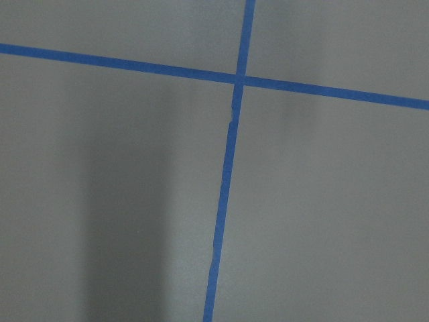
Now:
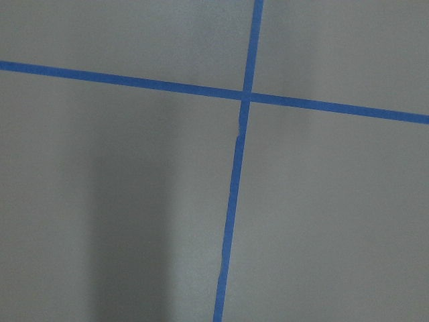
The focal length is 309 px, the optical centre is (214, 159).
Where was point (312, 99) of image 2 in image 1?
[309, 83]
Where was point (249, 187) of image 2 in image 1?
[242, 175]
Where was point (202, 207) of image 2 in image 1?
[193, 196]
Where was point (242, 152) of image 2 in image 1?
[235, 139]
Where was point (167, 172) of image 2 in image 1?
[157, 158]
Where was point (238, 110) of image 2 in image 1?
[232, 94]
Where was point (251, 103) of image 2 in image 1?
[245, 87]
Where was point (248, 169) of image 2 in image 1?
[241, 156]
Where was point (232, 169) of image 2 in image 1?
[224, 156]
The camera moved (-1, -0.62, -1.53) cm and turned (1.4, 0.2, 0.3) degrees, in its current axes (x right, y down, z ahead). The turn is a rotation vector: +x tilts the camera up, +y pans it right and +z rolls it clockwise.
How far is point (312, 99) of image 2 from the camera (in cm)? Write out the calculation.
Match in image 1: (309, 83)
Lens distortion: small
Corrected for the turn = (309, 83) rotated by (-1.4, -0.2, -0.3) degrees = (307, 91)
Shift in y = 91 - 99 = -8 px, too small to triangulate
Estimated depth ~ 35.2 cm
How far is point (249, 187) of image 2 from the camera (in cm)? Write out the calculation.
Match in image 1: (242, 175)
Lens distortion: small
Corrected for the turn = (242, 175) rotated by (-1.4, -0.2, -0.3) degrees = (241, 182)
Shift in x = 241 - 249 = -8 px, too small to triangulate
Estimated depth ~ 35.3 cm
